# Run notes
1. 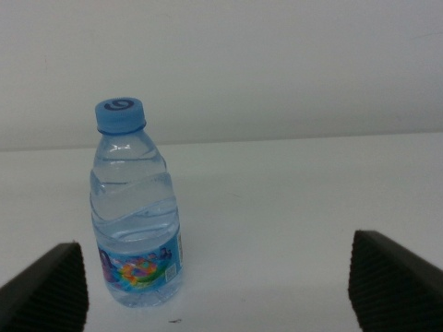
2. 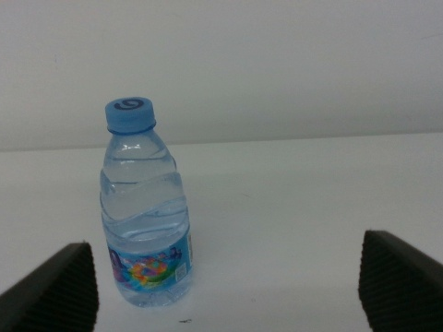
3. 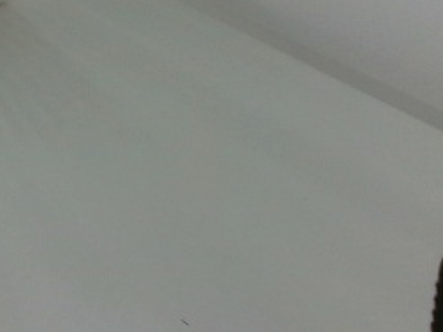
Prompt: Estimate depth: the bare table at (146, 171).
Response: 58.6 centimetres.

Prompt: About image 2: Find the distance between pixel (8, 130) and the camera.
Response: 62.8 centimetres.

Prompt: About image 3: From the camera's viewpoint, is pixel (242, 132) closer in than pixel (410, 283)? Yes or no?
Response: No.

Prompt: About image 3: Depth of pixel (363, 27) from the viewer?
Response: 74.7 centimetres.

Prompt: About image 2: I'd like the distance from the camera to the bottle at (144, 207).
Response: 28.7 centimetres.

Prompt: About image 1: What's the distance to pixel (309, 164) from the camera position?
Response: 53.4 centimetres.

